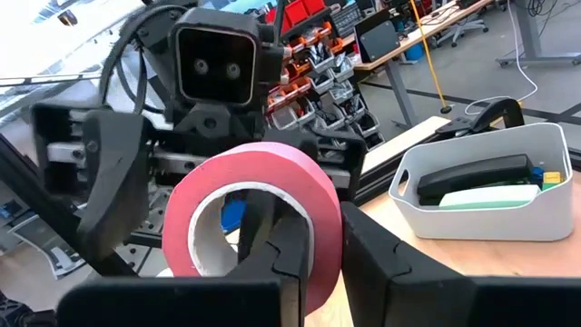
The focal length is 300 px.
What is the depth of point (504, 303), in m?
0.035
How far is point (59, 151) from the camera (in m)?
0.159
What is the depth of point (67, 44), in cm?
383.8
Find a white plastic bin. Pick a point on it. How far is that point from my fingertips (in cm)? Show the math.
Where the fingertips would meet: pixel (320, 216), depth ≈ 10.9 cm
White plastic bin: pixel (539, 221), depth ≈ 31.8 cm
Forward = object depth - fingertip depth = 31.8 - 10.9 = 20.9 cm
Right of the fingertips ≈ 26.0 cm
Down from the fingertips ≈ 4.2 cm
Straight-line distance = sqrt(forward^2 + right^2 + down^2) = sqrt(20.9^2 + 26.0^2 + 4.2^2) = 33.6 cm
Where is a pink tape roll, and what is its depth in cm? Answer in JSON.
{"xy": [267, 166], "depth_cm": 8.8}
